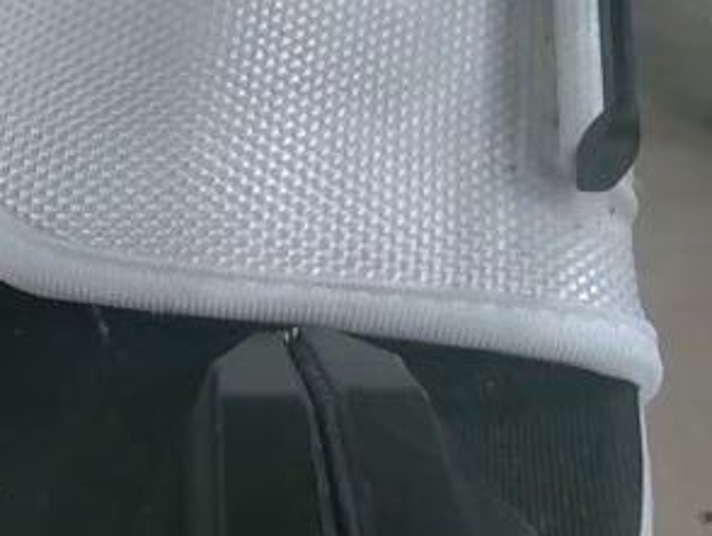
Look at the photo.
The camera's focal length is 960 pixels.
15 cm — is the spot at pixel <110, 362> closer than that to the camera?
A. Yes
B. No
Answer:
A. Yes
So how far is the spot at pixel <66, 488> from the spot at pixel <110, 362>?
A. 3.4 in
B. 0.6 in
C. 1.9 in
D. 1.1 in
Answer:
B. 0.6 in
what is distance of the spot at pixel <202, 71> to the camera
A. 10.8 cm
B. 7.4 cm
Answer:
A. 10.8 cm
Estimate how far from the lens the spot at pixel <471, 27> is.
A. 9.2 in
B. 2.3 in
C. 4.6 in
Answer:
C. 4.6 in
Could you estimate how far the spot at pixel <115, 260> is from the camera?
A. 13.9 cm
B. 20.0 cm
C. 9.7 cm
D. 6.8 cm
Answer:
C. 9.7 cm
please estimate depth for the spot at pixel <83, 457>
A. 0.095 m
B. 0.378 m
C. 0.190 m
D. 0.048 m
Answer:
A. 0.095 m
